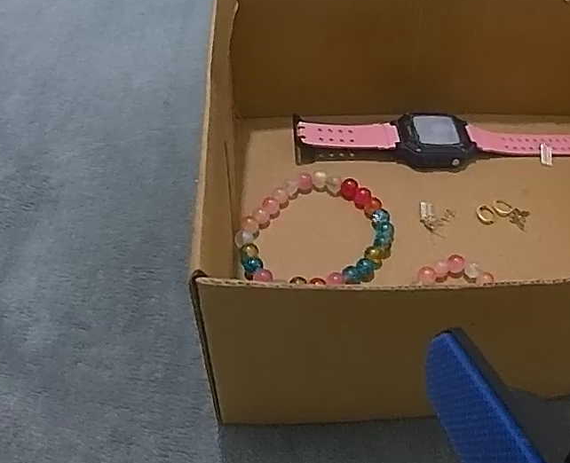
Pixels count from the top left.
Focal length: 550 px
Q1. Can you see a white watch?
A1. No.

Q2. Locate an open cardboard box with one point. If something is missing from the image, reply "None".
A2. (376, 351)

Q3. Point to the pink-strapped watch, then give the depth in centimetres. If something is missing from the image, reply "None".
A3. (439, 137), 32.4 cm

